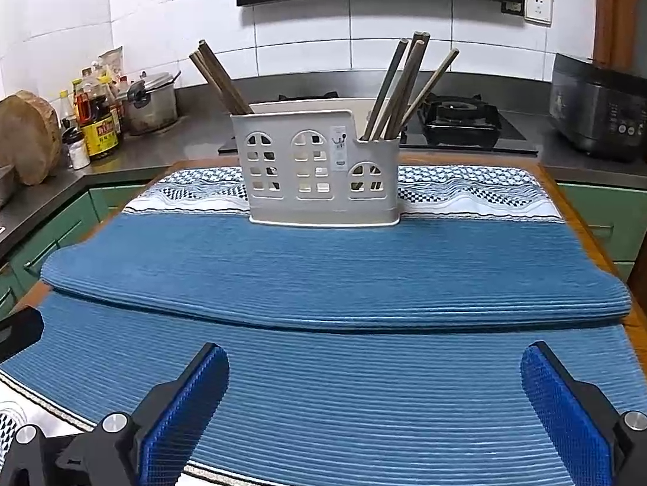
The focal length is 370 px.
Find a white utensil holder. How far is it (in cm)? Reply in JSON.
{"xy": [309, 171], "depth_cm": 40.1}
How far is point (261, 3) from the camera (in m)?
0.982
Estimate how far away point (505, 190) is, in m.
0.513
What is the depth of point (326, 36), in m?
1.046
